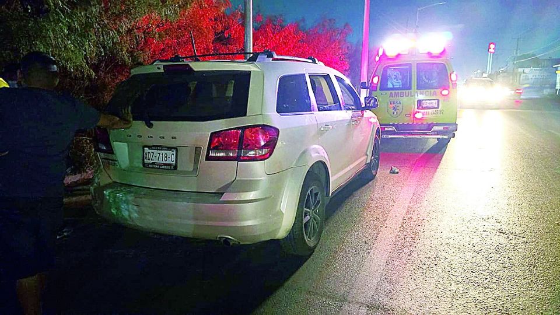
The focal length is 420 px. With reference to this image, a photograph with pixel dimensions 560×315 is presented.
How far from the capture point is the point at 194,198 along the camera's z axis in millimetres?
3156

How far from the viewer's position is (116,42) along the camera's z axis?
18.7 ft

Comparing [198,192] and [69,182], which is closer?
[198,192]

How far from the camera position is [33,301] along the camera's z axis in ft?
9.23

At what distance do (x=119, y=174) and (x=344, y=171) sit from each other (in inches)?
101

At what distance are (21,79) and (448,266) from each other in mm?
3671

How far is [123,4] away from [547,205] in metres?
6.11

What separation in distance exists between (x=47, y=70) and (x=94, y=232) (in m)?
2.37

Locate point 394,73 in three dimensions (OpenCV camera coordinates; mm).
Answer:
(2569, -1899, 9430)

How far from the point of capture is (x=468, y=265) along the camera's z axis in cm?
371

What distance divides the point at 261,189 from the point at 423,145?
8474 millimetres

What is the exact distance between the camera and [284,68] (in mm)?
3768

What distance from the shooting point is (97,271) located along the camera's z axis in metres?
3.67

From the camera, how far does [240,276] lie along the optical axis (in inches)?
141

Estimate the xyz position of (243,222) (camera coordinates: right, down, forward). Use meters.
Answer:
(-0.27, 0.49, 3.13)

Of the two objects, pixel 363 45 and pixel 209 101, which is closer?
pixel 209 101

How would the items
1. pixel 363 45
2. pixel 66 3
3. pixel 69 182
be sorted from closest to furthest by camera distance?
1. pixel 66 3
2. pixel 69 182
3. pixel 363 45

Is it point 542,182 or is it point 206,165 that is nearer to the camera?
point 206,165

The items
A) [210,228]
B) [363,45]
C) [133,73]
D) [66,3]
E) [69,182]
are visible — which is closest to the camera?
[210,228]

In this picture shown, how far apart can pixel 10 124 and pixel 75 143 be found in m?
3.99

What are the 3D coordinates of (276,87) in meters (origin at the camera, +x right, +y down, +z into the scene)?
(-0.03, -0.59, 3.51)

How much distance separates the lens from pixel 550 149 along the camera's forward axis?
31.7 feet

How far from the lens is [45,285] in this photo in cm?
299
